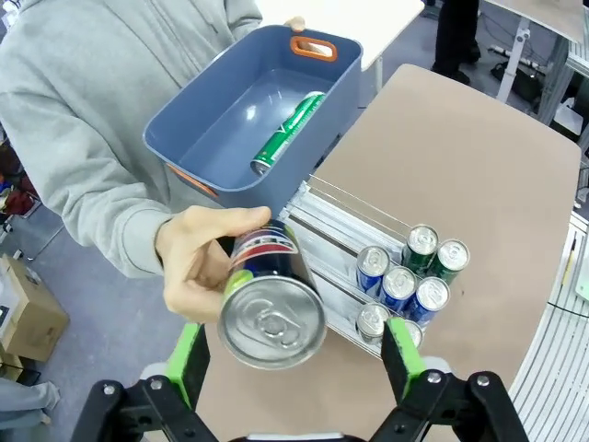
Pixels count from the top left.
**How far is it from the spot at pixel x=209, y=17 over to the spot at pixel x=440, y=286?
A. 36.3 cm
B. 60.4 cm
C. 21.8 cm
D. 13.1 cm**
B.

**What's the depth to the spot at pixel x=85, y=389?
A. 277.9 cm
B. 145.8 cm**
B.

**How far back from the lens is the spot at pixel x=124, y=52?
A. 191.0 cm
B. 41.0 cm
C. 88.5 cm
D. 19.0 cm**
B.

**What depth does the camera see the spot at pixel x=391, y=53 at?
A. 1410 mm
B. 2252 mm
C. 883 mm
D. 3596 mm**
B.

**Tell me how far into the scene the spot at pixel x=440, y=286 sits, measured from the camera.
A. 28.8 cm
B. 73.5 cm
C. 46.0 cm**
C.

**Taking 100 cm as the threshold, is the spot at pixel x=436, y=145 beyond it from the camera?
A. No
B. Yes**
A.

